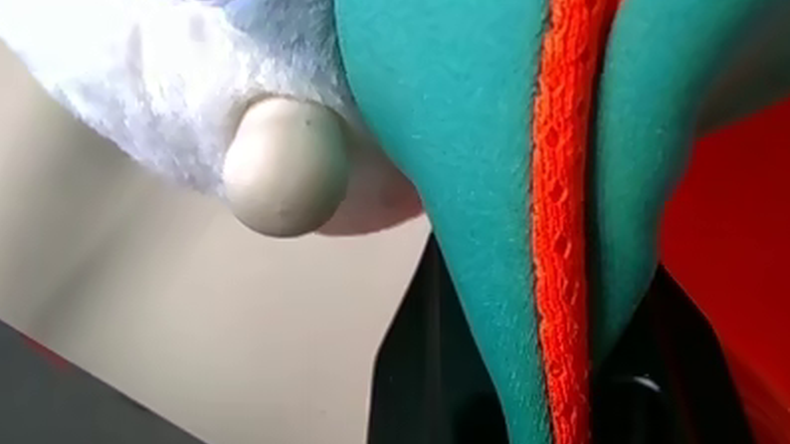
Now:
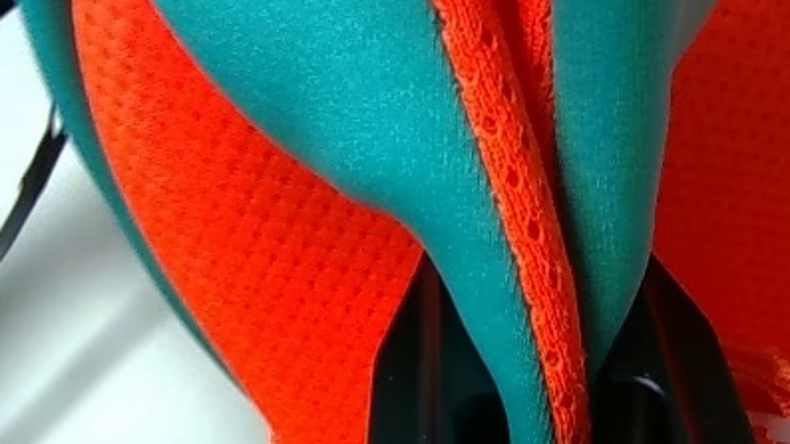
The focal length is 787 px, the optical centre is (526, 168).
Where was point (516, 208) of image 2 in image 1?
moved
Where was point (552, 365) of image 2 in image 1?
moved
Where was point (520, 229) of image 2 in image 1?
moved
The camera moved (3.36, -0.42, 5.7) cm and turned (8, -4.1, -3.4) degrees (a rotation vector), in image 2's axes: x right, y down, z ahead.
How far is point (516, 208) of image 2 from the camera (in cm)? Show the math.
Same point in image 1: it moved, so can't triangulate
Depth: about 7.6 cm
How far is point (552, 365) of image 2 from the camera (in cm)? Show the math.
Same point in image 1: it moved, so can't triangulate
Depth: about 8.0 cm
